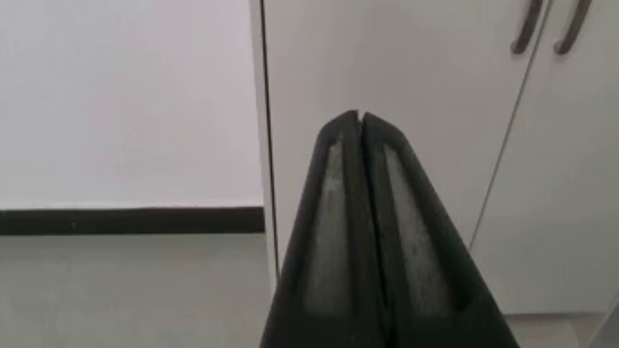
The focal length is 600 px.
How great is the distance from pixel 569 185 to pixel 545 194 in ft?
0.09

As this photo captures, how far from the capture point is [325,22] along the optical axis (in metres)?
0.49

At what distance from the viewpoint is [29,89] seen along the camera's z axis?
86.8 cm

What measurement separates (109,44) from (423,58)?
0.48 meters

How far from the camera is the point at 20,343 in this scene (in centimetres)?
96.5

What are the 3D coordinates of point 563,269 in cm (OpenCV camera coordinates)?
(33.3, 12.5, 78.3)

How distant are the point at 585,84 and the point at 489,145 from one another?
10.7cm

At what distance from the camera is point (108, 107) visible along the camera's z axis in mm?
897

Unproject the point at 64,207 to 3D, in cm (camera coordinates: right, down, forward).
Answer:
(-43.3, 5.9, 105.4)

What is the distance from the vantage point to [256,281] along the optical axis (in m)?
1.04

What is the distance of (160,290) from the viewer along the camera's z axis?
1.02 meters

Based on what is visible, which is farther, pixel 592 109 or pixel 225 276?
pixel 225 276

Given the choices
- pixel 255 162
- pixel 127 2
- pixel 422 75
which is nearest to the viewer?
pixel 422 75

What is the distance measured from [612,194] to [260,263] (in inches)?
23.29

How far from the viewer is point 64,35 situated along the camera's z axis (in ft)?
2.64

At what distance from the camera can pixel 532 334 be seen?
3.197 ft

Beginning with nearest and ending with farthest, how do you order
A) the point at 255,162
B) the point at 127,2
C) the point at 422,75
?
1. the point at 422,75
2. the point at 127,2
3. the point at 255,162

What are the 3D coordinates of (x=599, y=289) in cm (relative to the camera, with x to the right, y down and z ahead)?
(40.0, 15.9, 82.2)

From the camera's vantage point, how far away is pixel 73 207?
105.3 centimetres

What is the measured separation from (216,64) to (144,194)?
1.030 feet

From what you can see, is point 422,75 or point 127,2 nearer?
point 422,75

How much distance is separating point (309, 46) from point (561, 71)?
0.769ft

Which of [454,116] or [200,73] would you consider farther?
[200,73]
